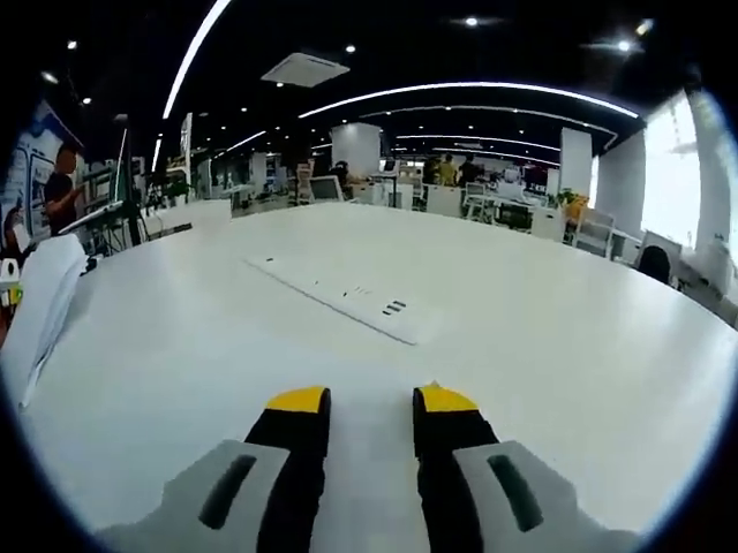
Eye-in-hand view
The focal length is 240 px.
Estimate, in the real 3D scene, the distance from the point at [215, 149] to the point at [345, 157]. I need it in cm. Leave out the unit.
299.8
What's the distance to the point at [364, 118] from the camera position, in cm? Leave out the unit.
488.2
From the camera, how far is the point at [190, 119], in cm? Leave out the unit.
215.5
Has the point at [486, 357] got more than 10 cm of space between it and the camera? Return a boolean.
True
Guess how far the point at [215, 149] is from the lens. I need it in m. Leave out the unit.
3.922
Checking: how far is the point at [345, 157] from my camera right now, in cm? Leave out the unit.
490.6
